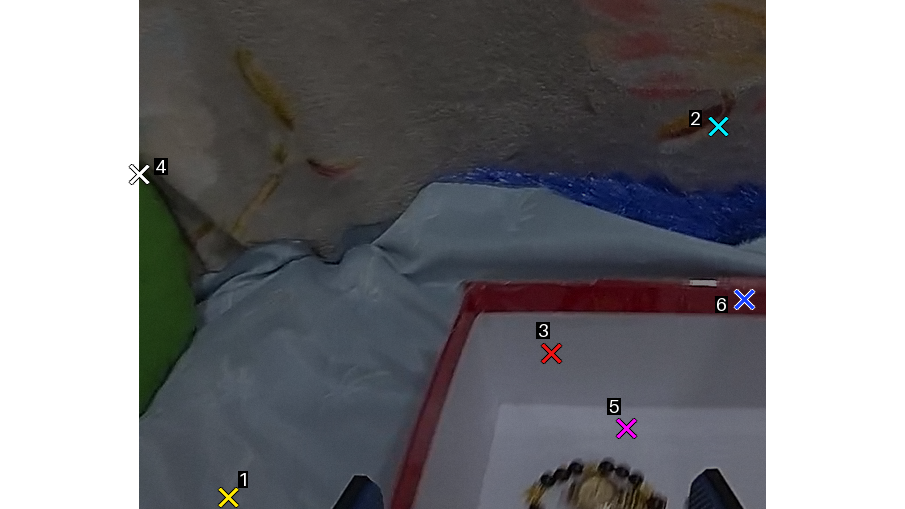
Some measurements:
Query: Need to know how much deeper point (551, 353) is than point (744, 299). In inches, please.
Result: about 1.7 inches
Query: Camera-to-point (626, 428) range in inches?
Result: about 10.8 inches
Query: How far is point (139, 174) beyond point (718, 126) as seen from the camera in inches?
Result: about 3.4 inches
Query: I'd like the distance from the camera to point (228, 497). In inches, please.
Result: about 11.0 inches
